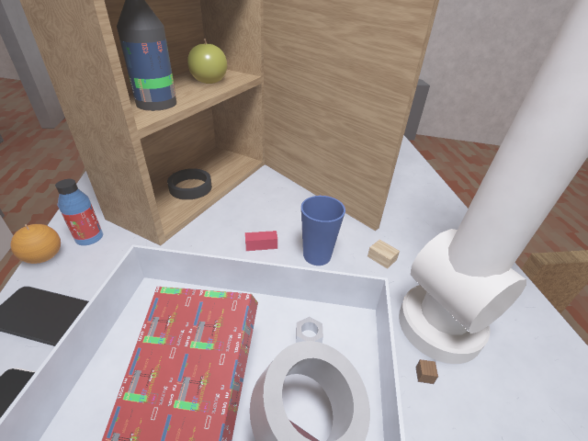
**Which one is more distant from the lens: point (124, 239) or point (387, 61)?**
Point (124, 239).

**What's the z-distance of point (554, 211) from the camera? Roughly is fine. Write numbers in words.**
Two hundred fourteen centimetres.

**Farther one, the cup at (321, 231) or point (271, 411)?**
The cup at (321, 231).

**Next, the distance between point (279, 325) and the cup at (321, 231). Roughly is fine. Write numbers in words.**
Sixteen centimetres.

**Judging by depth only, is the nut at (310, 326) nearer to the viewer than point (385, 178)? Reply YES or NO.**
YES.

